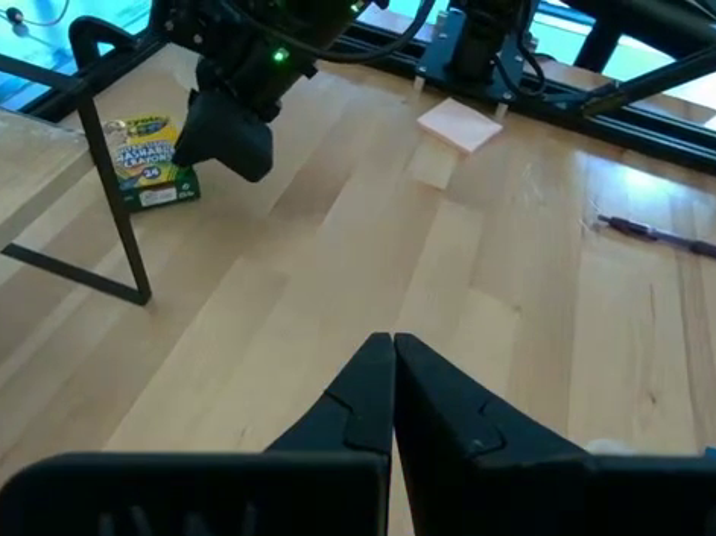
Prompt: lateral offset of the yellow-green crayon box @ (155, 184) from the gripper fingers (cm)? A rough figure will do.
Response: 17 cm left.

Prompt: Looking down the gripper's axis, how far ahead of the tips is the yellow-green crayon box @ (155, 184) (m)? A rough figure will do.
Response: 0.32 m.

